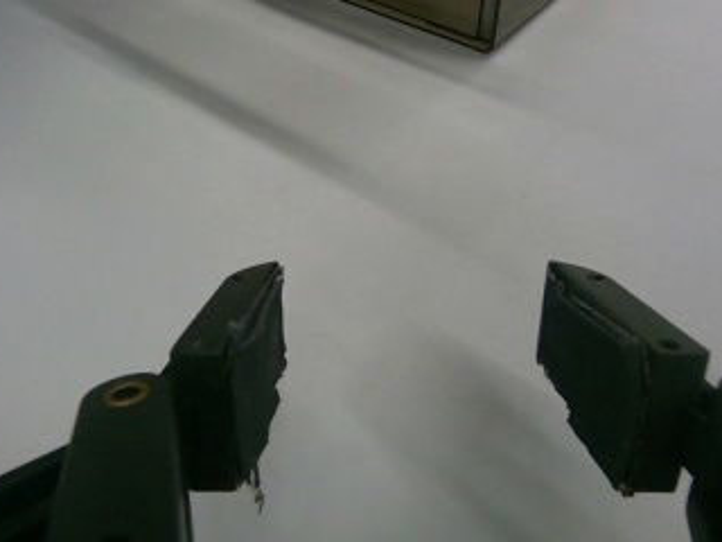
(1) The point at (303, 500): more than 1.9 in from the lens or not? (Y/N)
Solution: Y
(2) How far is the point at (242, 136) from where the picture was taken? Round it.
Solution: Approx. 0.19 m
